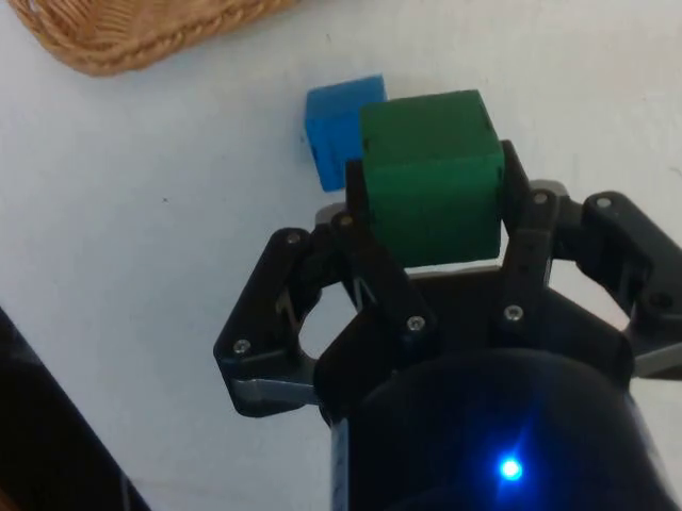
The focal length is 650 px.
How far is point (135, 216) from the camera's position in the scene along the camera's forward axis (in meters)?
0.483

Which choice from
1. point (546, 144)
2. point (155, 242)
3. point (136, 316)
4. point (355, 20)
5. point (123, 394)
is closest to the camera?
point (355, 20)

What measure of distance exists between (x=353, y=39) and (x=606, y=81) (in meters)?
0.161

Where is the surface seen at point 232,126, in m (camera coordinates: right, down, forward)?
(-0.074, -0.095, 0.436)

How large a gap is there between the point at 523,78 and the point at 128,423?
47.0cm

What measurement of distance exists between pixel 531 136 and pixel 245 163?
19.5 cm

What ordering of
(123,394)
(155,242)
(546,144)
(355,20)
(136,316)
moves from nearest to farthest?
(355,20) < (546,144) < (155,242) < (136,316) < (123,394)

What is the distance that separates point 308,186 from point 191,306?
5.99 inches

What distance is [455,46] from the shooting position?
400 millimetres

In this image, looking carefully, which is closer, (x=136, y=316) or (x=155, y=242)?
(x=155, y=242)

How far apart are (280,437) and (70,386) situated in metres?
0.199

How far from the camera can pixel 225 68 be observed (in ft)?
1.355

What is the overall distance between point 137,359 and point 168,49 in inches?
12.42

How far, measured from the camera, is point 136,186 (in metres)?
0.467

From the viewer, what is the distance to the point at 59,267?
51.4cm

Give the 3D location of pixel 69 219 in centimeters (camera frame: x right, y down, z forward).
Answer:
(-20.4, -3.5, 48.7)

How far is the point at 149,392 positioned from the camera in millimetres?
597

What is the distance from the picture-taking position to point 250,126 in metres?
0.436

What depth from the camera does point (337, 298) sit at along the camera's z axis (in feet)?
1.718

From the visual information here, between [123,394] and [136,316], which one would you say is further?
[123,394]

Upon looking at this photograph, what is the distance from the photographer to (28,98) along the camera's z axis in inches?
16.93

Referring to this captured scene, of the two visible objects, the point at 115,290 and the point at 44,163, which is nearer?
the point at 44,163

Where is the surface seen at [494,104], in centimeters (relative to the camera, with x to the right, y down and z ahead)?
(9.8, -10.5, 42.1)
